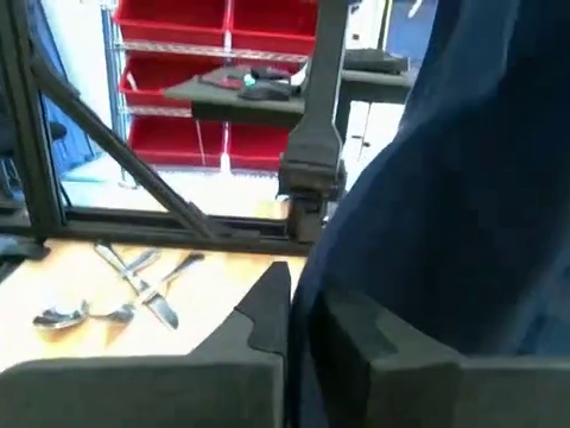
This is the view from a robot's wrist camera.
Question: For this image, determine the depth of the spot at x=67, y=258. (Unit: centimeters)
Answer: 48.6

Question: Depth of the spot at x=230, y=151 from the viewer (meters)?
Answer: 2.314

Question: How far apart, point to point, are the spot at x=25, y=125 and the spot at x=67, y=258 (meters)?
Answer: 0.171

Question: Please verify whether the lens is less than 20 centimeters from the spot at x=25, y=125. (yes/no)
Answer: no

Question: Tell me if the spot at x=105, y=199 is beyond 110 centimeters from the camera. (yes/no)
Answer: no

